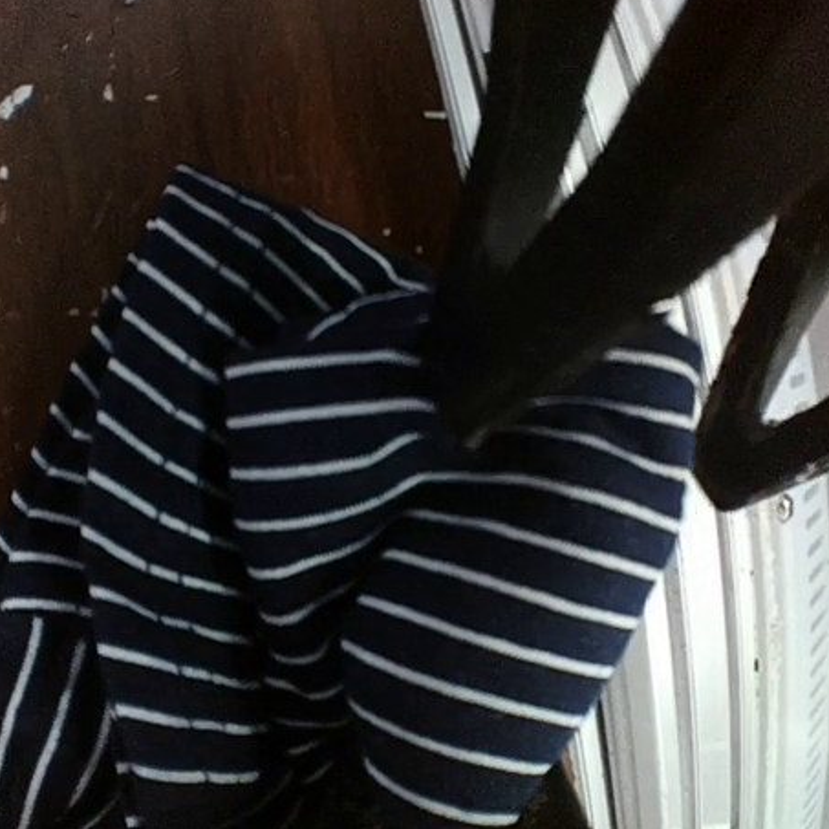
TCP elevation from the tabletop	0.7 in
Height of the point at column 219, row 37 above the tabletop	0.0 in
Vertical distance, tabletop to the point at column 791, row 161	3.3 in
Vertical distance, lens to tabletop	3.9 in
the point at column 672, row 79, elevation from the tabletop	3.1 in
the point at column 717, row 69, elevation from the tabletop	3.3 in
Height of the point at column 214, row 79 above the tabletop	0.0 in
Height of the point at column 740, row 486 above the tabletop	1.9 in
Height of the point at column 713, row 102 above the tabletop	3.2 in
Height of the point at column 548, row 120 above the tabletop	2.2 in
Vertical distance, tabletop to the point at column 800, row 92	3.4 in
